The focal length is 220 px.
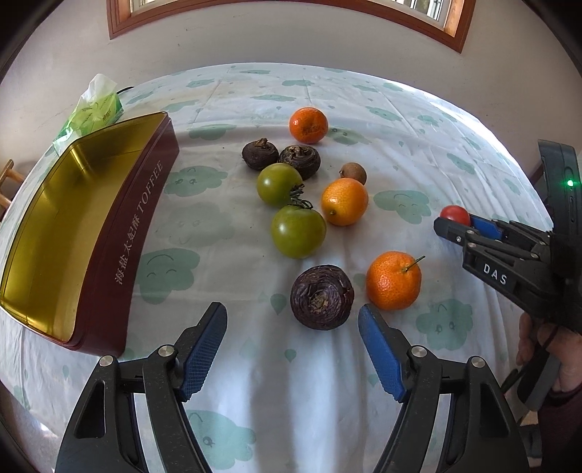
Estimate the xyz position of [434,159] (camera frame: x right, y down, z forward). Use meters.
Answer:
(0.203, -0.125, 0.256)

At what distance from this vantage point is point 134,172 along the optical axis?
0.436 feet

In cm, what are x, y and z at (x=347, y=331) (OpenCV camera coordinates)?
(3.6, 5.5, 13.6)

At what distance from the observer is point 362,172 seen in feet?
0.624

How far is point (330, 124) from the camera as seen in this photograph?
26.1cm

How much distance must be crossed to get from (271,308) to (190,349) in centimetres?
7.3

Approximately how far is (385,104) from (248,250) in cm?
39.0

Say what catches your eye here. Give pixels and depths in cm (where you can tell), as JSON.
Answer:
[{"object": "stemmed tangerine", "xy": [394, 280], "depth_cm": 12.5}, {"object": "dark purple wrinkled fruit", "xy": [322, 297], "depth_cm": 12.5}, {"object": "long maroon TOFFEE tin", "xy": [91, 233]}, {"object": "small brown fruit", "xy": [353, 173]}, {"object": "green tissue pack", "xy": [91, 113]}]

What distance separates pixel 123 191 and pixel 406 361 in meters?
0.189

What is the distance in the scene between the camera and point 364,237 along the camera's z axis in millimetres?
176

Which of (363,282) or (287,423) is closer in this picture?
(287,423)

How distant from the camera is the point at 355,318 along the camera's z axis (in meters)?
0.140

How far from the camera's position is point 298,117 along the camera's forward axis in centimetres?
21.0

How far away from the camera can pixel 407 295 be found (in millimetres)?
124

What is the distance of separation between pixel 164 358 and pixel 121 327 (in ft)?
0.295

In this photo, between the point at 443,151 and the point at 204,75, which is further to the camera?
the point at 204,75

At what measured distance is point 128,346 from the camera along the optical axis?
116 mm
